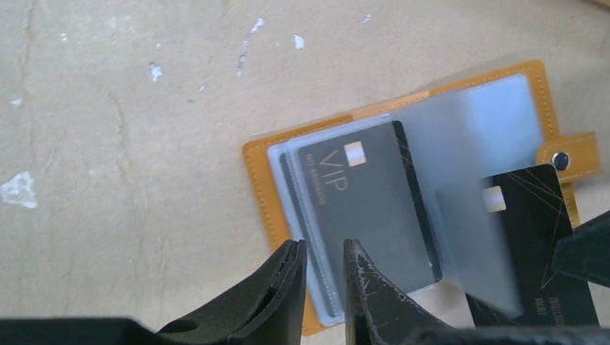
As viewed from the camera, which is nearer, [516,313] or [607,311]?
[516,313]

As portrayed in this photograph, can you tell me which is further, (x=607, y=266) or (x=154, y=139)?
(x=154, y=139)

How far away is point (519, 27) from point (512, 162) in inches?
3.17

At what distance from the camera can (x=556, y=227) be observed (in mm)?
156

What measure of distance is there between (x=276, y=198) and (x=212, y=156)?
38 millimetres

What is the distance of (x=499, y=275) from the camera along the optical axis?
171 mm

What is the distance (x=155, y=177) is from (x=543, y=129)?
0.201 metres

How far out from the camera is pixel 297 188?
0.199m

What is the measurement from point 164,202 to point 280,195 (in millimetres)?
58

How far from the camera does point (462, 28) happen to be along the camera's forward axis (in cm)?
21.1

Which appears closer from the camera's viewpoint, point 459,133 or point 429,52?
point 459,133

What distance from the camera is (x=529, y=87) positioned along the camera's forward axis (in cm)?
18.8

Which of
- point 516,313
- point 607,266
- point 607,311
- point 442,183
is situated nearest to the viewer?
point 607,266

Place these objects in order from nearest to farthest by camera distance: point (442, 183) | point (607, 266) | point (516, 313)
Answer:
1. point (607, 266)
2. point (516, 313)
3. point (442, 183)

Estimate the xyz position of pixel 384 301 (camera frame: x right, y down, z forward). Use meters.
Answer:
(0.017, 0.027, 0.085)

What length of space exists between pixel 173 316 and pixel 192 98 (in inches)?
4.31

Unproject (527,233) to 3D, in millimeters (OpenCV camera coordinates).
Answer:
(93, 25, 162)

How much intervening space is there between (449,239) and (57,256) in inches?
7.49

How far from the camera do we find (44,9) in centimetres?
20.3

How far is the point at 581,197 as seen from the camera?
0.218 metres

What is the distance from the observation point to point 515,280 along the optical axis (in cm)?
16.5

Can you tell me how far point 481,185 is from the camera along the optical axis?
175 millimetres

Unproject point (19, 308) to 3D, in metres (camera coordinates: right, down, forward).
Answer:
(-0.137, 0.066, 0.208)
